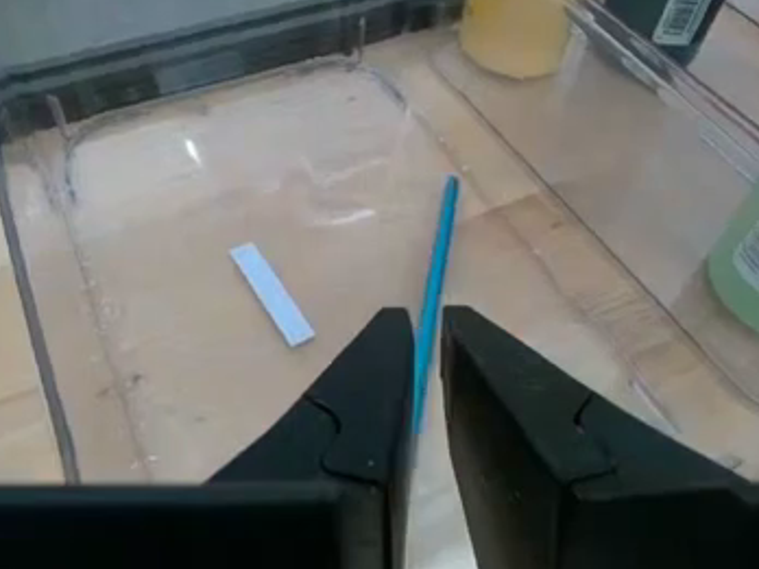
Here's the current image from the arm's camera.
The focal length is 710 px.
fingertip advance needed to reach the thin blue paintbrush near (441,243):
14.3 cm.
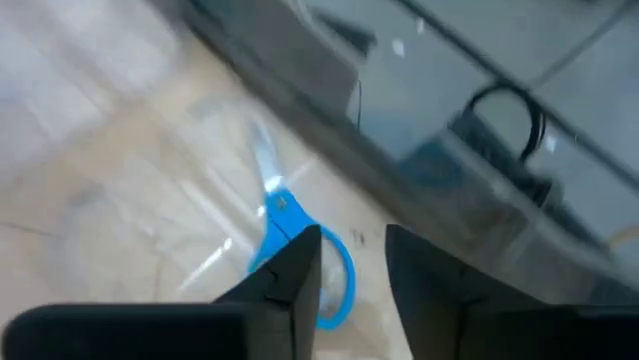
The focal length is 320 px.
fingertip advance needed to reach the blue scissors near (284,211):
7.6 cm.
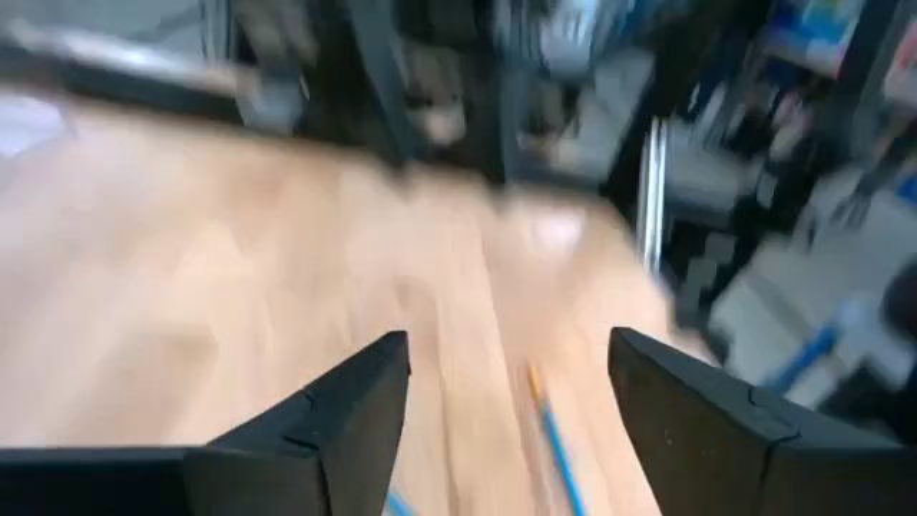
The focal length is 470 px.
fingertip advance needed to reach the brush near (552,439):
13.5 cm.
